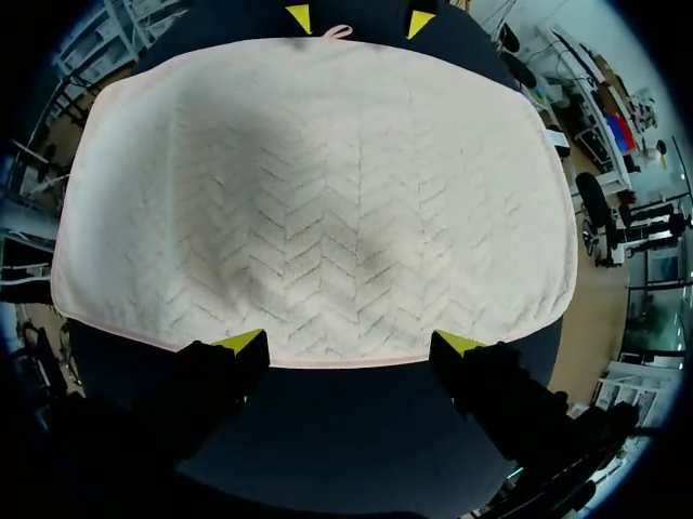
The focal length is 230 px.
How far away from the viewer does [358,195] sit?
0.165 meters

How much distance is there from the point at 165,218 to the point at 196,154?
6.2 cm

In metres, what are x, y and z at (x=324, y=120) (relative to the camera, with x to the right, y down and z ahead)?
(-0.024, -0.116, 0.168)

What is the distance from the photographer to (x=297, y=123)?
0.541 feet

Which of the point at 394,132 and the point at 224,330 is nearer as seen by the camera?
the point at 224,330

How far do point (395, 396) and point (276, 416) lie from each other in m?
0.100

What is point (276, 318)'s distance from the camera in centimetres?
14.8

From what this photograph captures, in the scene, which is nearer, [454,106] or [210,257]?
[210,257]

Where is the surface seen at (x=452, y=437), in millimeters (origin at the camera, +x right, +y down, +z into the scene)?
(105, 189, 165)

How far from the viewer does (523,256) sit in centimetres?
18.8

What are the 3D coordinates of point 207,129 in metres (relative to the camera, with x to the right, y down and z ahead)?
(-0.133, -0.118, 0.154)

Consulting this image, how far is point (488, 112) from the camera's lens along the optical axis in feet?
0.666

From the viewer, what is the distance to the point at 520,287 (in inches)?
7.22

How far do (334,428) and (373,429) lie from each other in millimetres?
34

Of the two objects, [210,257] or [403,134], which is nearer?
[210,257]

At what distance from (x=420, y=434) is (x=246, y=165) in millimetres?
283

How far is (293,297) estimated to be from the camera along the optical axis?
5.95 inches

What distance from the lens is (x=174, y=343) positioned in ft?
0.441

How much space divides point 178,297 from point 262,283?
0.248 feet

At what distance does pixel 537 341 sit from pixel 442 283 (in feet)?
0.531

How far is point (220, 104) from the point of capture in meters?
0.157
